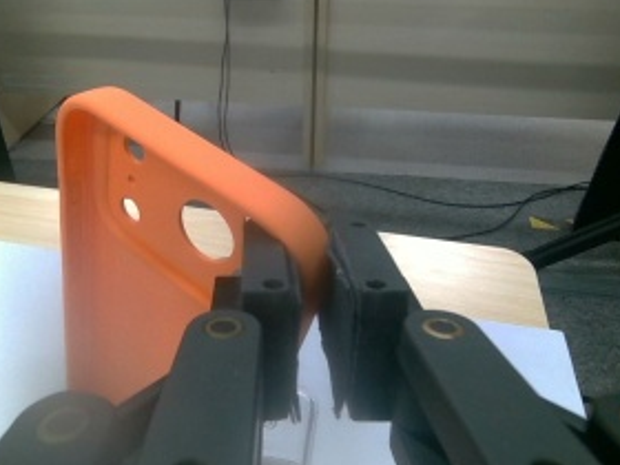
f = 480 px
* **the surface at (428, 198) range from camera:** 159 cm
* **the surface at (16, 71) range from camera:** 149 cm
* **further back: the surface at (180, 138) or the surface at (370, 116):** the surface at (370, 116)
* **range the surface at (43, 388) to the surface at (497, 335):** 30 cm
